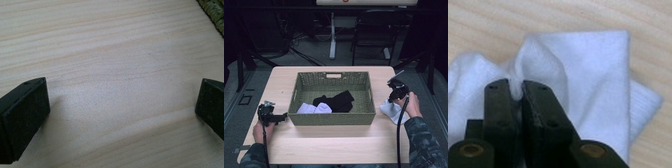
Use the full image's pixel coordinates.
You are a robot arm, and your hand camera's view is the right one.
How far back from the lens is the surface at x=635, y=62? (in centimetres) Number only.
17.1
Compare the depth of the surface at x=478, y=51 and the surface at x=656, y=156. Which is farther?
surface at x=656, y=156
Find the distance between the surface at x=657, y=90 and the camera. (in centimetres) Number only.
17.5
If I'm looking through this camera, how far away is the surface at x=643, y=159? (in centimetres) Number only.
17.6
Distance of the surface at x=522, y=36 from camera < 9 centimeters? Write 1 for yes and 0 for no.
0
